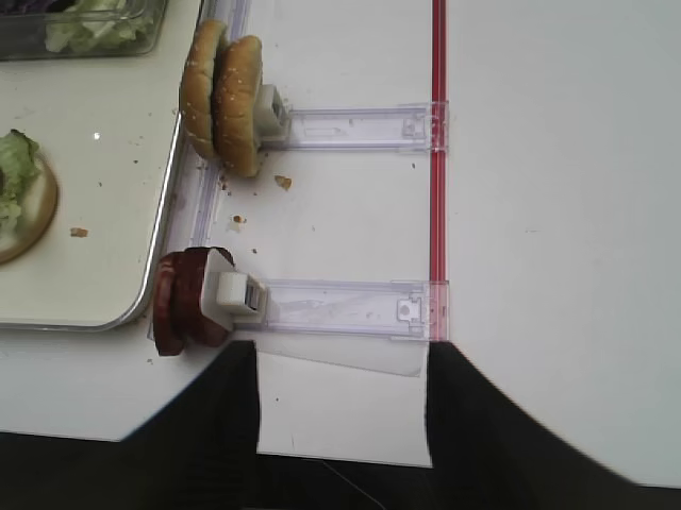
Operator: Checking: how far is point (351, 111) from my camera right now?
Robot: 38.7 centimetres.
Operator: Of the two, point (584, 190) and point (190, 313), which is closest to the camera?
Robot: Point (190, 313).
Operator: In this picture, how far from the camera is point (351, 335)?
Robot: 32.5 centimetres.
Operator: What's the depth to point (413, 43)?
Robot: 40.4 centimetres.
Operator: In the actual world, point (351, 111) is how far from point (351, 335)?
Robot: 16.8 centimetres.
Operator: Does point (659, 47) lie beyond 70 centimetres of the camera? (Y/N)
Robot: N.
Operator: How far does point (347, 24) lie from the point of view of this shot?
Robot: 41.8 centimetres.
